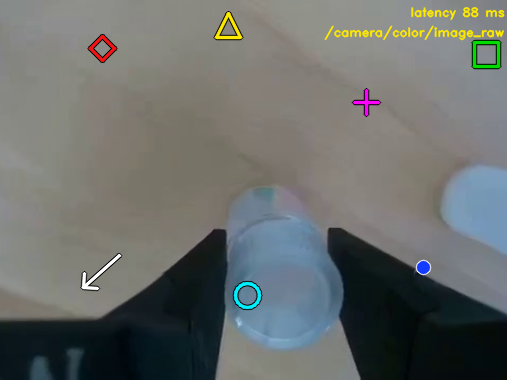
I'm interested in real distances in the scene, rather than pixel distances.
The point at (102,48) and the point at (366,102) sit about 0.108 metres from each other.
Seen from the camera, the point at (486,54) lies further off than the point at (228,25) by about 0.022 metres.
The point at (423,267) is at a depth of 0.171 metres.
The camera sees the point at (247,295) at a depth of 0.086 metres.
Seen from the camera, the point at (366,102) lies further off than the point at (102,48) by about 0.023 metres.
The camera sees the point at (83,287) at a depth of 0.141 metres.
